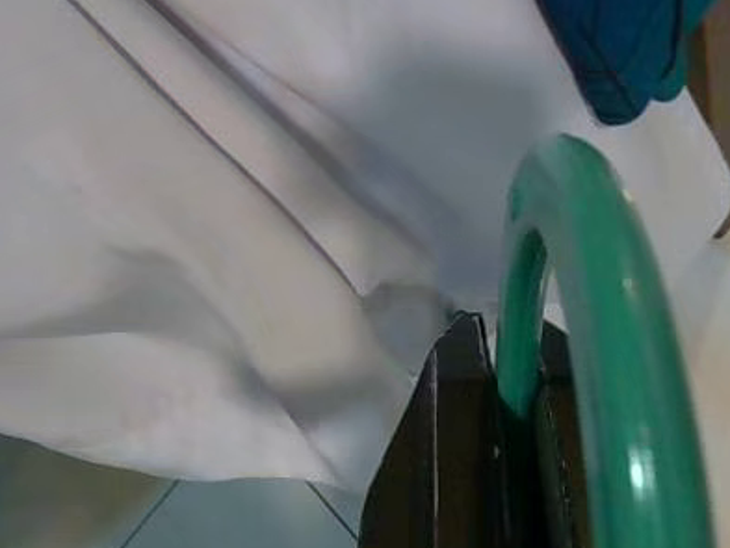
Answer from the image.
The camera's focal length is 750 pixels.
- Depth reading at the point at (524, 379) (centimeters)? Digits only.
= 7.8
- i need the depth for the point at (506, 316)
(Unit: centimeters) Digits only.
= 7.6
- Straight-line distance, the point at (550, 480) to the point at (537, 379) (centimeters)? Digits only.
= 1.1
